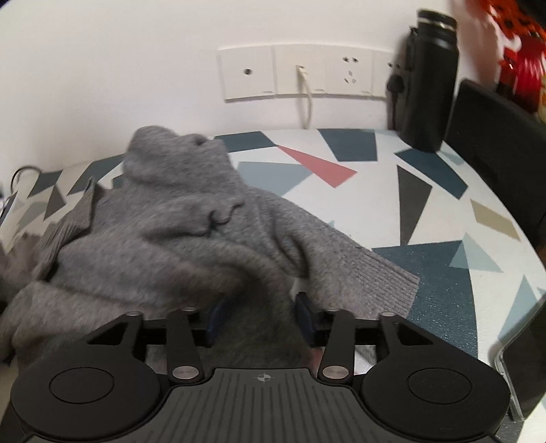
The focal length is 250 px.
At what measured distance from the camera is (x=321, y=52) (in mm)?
337

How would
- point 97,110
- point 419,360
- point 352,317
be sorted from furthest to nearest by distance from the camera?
point 97,110 → point 352,317 → point 419,360

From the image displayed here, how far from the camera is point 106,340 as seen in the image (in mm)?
73

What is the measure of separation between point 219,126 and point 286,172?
19.0 cm

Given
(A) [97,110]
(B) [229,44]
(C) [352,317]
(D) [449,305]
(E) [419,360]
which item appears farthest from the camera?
(A) [97,110]

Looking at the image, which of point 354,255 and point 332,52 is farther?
point 332,52

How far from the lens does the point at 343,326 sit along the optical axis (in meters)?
0.084

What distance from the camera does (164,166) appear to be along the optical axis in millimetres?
206

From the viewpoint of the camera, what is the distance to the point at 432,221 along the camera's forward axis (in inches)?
9.96

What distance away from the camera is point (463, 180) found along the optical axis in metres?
0.307

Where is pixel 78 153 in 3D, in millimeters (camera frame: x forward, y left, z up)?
(441, 407, 187)

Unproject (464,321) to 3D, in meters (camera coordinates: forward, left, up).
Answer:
(0.167, -0.185, -0.076)

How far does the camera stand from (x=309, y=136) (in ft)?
1.348

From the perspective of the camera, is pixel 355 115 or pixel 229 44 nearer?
pixel 229 44

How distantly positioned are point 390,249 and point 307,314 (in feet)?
0.554

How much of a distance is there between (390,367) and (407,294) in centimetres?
16.0

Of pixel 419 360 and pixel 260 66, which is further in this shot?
pixel 260 66

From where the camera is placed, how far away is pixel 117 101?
379 millimetres

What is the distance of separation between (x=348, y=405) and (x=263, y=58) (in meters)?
0.450

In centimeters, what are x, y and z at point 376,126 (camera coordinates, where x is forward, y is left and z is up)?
(43.7, -23.0, 22.1)

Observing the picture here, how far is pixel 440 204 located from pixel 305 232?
0.727 ft

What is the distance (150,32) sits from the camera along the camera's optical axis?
11.59 inches

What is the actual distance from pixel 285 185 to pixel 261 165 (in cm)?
6.0
